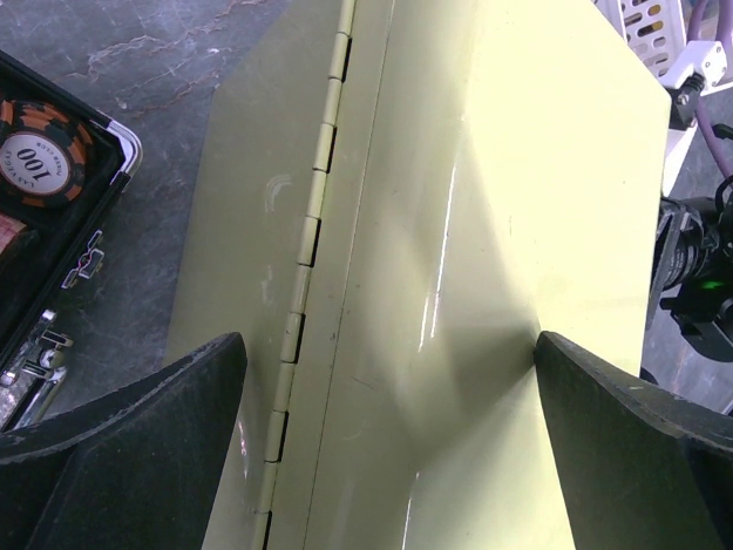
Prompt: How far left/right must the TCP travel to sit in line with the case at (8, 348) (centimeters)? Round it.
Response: Left: 15 cm

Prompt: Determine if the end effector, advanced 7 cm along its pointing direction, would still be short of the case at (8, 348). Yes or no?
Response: No

